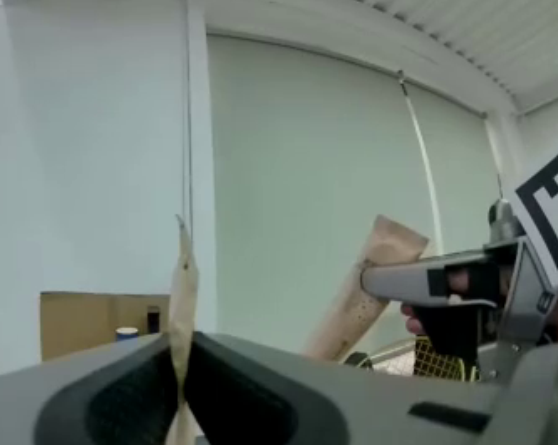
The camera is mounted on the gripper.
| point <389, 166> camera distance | 1.9 m |
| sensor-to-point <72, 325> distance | 0.7 m |
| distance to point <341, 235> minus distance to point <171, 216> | 0.6 m |
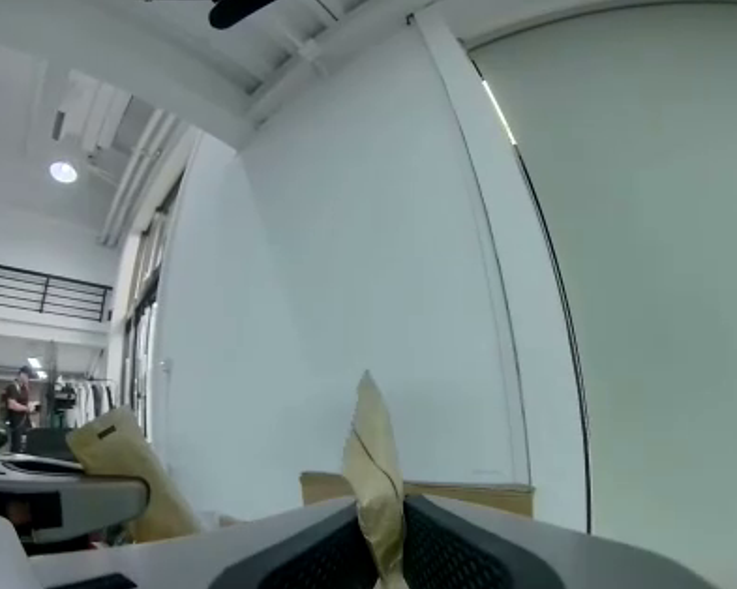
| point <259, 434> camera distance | 0.9 m |
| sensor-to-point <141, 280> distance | 4.0 m |
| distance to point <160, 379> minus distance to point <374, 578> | 1.6 m |
